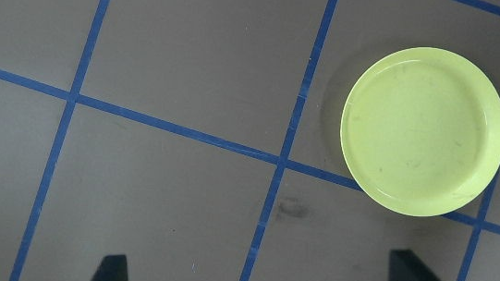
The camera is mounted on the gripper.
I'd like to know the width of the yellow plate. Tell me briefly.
182 mm or so.
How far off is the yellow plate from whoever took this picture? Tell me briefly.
It's 479 mm away.
